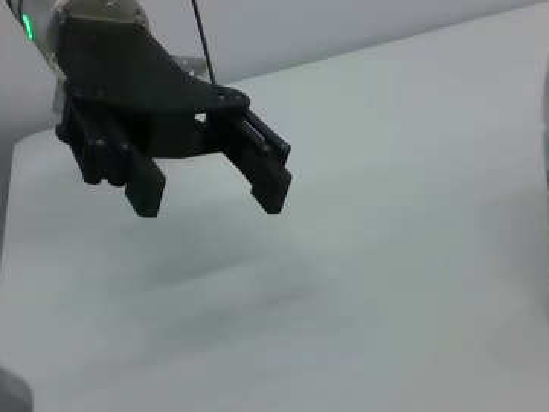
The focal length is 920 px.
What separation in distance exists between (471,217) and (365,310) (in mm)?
111

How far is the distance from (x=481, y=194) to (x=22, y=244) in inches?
12.17

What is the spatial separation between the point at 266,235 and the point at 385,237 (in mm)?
78

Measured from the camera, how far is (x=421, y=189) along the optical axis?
595 millimetres

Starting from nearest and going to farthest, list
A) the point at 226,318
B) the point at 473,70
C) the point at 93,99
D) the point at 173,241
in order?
the point at 93,99, the point at 226,318, the point at 173,241, the point at 473,70

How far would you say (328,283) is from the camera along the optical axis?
0.51m

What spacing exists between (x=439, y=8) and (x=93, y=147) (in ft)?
2.02

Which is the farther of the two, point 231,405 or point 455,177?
point 455,177

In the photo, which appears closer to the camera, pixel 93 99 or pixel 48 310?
pixel 93 99

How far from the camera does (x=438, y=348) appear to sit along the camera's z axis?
16.94 inches

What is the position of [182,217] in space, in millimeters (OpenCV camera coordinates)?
(-63, 8, 627)

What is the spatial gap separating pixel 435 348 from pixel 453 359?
0.01 metres

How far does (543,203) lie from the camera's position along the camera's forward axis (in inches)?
21.45

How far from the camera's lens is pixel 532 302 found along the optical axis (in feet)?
1.48

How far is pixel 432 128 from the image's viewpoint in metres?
0.69

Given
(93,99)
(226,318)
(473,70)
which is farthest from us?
(473,70)

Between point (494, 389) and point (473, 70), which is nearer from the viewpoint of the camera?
point (494, 389)

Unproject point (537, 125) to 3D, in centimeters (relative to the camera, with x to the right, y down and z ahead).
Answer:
(18.5, -5.6, 65.4)

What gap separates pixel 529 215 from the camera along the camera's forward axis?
534 mm

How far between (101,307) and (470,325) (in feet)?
0.70

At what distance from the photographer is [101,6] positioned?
0.45 m

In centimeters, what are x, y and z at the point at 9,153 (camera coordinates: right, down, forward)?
(-25.3, -5.0, 88.8)

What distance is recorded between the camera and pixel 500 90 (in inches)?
28.84
